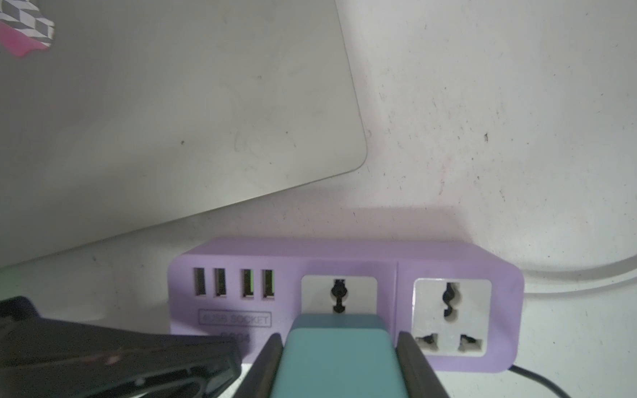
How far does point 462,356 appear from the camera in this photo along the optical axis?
0.339 ft

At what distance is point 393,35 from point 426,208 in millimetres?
90

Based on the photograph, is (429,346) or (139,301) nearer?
(429,346)

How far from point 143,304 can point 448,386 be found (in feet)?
0.620

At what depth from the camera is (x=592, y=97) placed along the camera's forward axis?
0.435 feet

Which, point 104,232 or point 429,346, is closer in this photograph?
point 429,346

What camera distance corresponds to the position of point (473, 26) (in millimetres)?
132

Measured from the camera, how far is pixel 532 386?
0.144m

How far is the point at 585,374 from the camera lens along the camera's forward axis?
14.4 cm

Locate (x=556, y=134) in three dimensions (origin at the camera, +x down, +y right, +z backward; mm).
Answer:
(-33, 131, -133)

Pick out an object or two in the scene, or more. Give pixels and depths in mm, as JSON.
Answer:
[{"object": "laptop charger", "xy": [333, 368], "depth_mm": 79}, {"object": "purple power strip", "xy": [376, 252], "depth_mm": 115}]

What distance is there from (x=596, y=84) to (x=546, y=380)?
0.162m

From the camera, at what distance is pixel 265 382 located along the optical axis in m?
0.073

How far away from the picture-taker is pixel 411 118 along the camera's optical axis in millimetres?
135

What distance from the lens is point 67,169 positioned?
0.420 ft

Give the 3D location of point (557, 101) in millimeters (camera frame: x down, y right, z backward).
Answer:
(-50, 130, -133)
